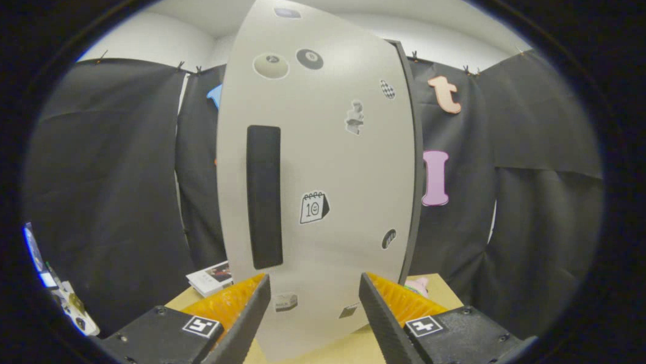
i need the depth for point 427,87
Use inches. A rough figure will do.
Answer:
32
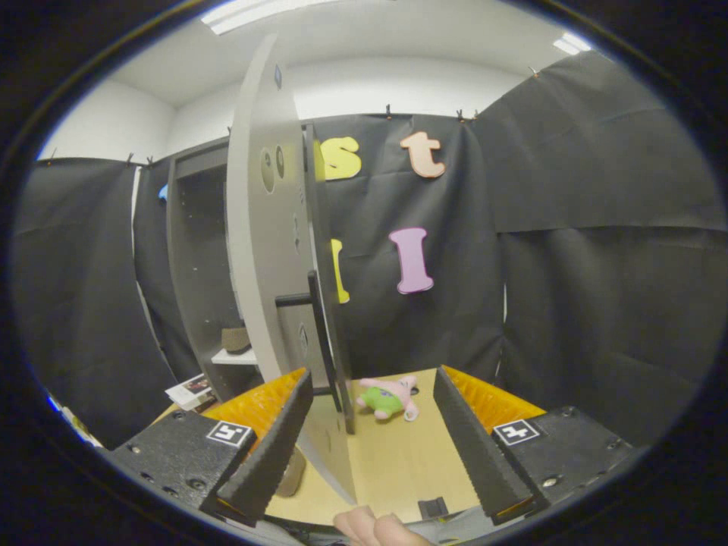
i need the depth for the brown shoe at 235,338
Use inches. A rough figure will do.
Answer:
22
